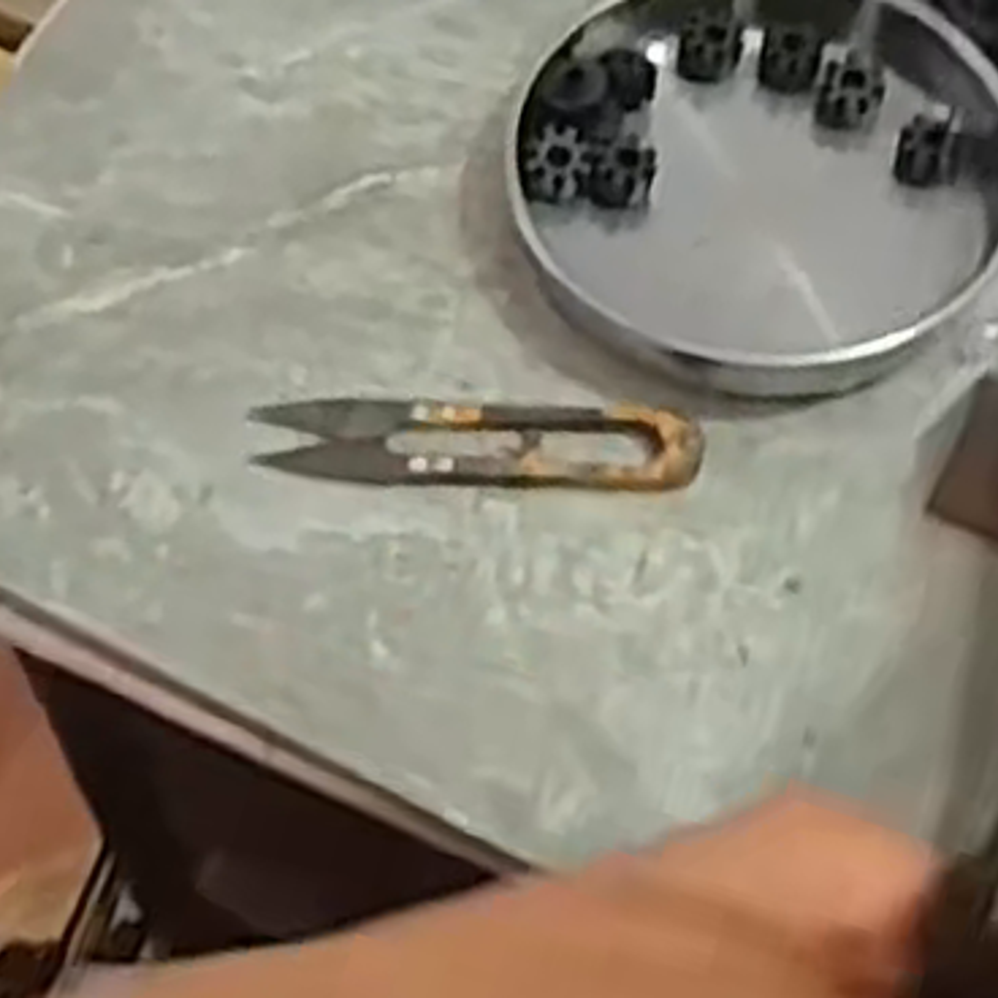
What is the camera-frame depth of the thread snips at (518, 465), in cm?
49.7
